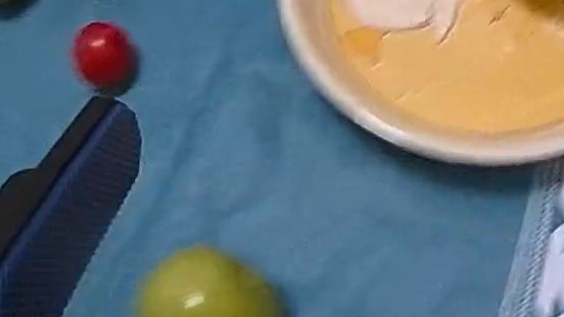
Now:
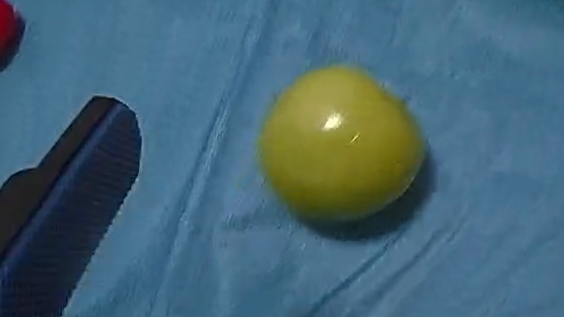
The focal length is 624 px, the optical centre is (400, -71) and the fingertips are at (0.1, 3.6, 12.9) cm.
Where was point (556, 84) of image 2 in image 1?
[420, 272]
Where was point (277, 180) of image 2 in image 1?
out of view
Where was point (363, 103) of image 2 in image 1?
[225, 286]
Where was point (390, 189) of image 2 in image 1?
out of view
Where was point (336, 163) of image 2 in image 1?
out of view
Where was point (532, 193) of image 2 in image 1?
out of view
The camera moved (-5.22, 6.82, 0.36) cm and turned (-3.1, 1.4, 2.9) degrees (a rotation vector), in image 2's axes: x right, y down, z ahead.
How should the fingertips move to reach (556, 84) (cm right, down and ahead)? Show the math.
Same point in image 1: (420, 272)
Lens distortion: too large to triangulate
Estimated depth ~ 23.8 cm
Right of the camera ~ 6.2 cm
Down from the camera ~ 6.2 cm
From the fingertips = (right, down, depth) - fingertips = (6.2, 6.2, 23.8) - (0.1, 3.6, 12.9) = (6.1, 2.6, 10.9) cm
If I closed now, would that point be between the fingertips? no
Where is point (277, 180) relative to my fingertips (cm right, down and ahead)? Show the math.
Same point in image 1: out of view, so can't triangulate
Estimated depth ~ 18.6 cm
Right of the camera ~ -4.0 cm
Down from the camera ~ 8.1 cm
From the fingertips = (right, down, depth) - fingertips = (-4.0, 8.1, 18.6) - (0.1, 3.6, 12.9) = (-4.1, 4.5, 5.7) cm
If I closed now, would that point be between the fingertips? no
